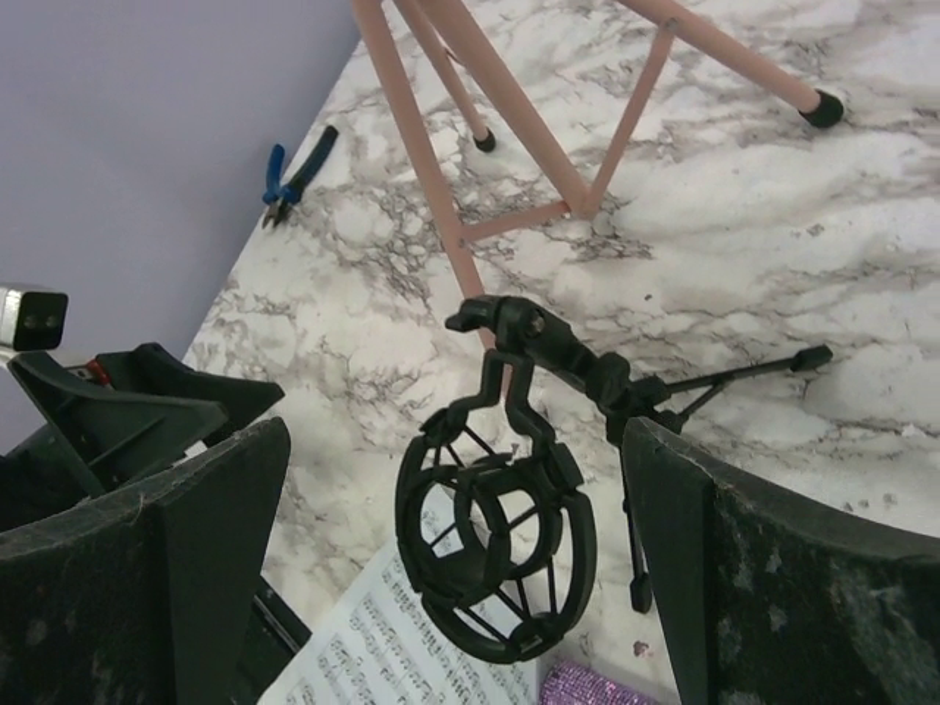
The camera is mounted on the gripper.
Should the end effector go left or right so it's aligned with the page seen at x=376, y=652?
Looks like left.
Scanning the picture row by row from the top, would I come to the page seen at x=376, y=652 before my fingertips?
No.
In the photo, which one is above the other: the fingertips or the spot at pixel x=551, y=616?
In the photo, the fingertips are above the spot at pixel x=551, y=616.
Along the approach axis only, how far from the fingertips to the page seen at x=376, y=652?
1.0 inches.
